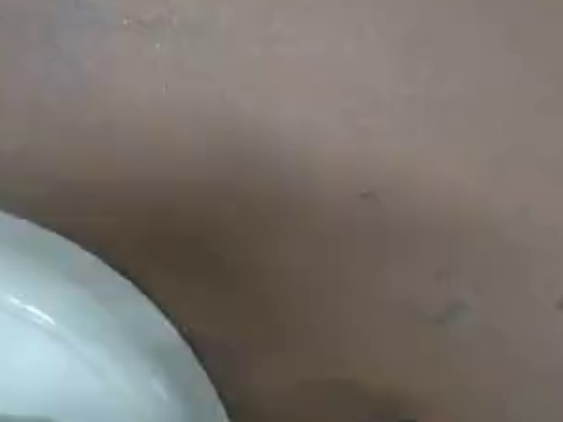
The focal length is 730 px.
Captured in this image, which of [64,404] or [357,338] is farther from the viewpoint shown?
[357,338]

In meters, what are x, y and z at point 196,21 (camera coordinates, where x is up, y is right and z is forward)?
(0.046, -0.021, 0.177)

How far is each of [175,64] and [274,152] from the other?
33 millimetres

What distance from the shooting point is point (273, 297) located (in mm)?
186

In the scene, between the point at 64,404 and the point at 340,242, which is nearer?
the point at 64,404

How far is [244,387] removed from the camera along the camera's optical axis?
7.42 inches

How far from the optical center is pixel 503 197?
0.19 meters

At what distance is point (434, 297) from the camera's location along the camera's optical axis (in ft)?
0.62

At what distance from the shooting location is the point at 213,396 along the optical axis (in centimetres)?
18.3

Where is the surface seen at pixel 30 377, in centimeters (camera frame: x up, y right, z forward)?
(-3.8, -5.6, 16.0)

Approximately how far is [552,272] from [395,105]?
2.38 inches

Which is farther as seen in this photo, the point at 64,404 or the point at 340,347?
the point at 340,347

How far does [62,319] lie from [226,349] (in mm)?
45

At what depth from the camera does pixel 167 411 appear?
0.17m

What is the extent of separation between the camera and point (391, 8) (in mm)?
181

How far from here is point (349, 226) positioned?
0.19m

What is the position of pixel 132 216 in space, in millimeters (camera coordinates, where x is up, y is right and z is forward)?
(-1, -38, 181)

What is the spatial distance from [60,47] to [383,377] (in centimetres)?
11.7

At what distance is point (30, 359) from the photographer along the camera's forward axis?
0.16 meters

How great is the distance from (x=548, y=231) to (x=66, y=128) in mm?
125
